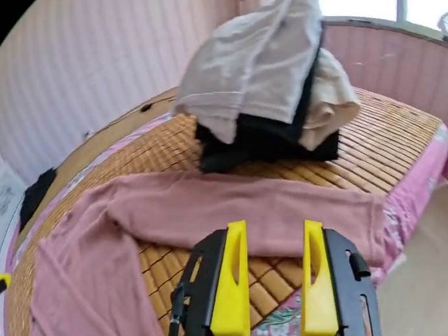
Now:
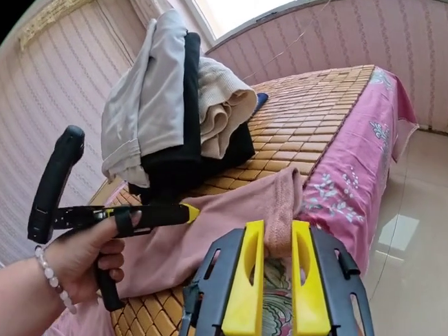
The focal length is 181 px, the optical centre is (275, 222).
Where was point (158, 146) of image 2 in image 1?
[264, 113]
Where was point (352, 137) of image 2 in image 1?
[414, 183]
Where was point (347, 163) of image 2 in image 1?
[407, 203]
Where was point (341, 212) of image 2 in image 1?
[394, 238]
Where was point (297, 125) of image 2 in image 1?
[373, 148]
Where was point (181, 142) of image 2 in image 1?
[289, 121]
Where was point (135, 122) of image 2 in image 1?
[248, 77]
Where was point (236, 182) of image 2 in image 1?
[316, 177]
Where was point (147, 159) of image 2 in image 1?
[246, 119]
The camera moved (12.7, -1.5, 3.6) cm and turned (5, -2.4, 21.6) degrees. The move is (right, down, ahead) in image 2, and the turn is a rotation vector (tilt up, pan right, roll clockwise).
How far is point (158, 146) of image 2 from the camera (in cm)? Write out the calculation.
Same point in image 1: (264, 113)
Lens distortion: too large to triangulate
Depth by eye ≈ 25.1 cm
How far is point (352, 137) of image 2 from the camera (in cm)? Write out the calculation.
Same point in image 1: (414, 183)
Lens distortion: too large to triangulate
Depth by eye ≈ 27.3 cm
